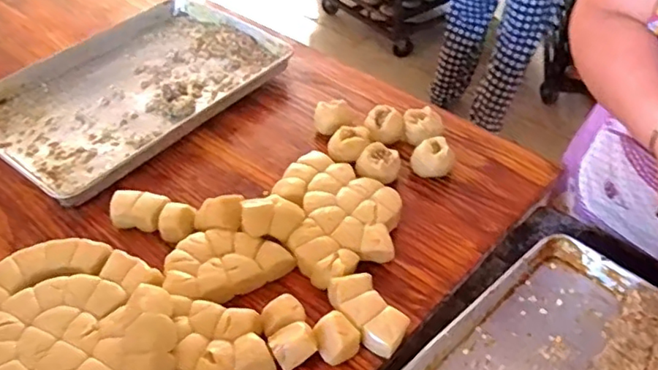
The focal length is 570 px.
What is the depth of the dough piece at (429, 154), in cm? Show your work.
Endpoints: (409, 158), (454, 158)
Real size ≈ 8.1 cm
Apparent size = 454 − 409 = 45 px
Depth = focal length × real size ÷ apparent size = 570 × 8.1 ÷ 45 = 102.6 cm
